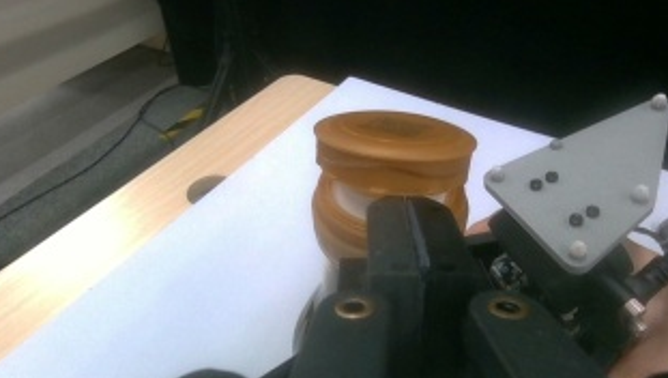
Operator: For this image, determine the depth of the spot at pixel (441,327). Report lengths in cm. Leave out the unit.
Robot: 8.0
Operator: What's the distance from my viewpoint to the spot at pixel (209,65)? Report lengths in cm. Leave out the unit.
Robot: 165.7
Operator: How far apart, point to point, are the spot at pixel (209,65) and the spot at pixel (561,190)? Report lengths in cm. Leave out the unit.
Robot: 163.8
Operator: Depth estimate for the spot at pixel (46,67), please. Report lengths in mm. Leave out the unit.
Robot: 1453
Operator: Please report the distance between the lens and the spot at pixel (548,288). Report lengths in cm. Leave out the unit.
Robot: 17.2
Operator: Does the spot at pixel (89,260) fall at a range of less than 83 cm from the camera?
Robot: yes
